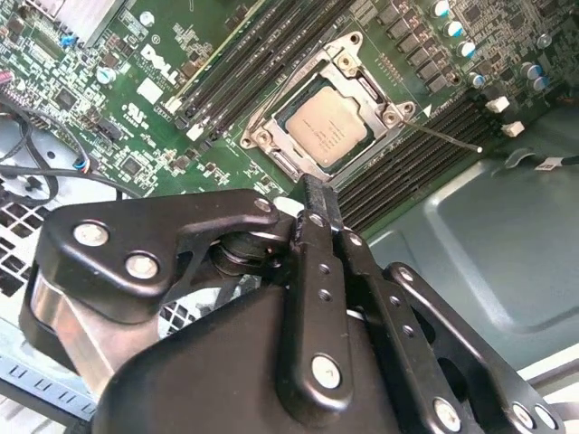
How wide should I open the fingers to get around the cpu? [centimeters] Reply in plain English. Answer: Probably around 4.4 centimetres.
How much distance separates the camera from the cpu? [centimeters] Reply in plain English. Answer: Estimated at 23.6 centimetres.
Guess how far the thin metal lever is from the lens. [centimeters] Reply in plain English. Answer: It's roughly 24.0 centimetres from the lens.
